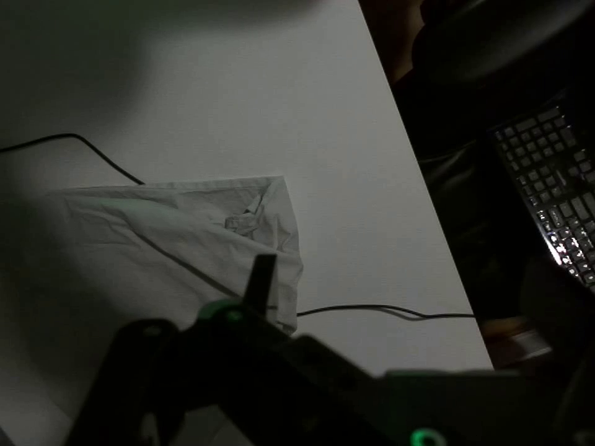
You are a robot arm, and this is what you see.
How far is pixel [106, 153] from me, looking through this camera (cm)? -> 53 centimetres.
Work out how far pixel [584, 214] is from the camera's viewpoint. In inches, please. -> 27 inches.
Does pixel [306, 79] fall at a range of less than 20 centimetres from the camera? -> No.
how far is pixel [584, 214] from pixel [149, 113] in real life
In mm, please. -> 649 millimetres.
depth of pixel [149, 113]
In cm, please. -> 51 centimetres.
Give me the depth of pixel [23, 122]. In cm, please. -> 52 centimetres.
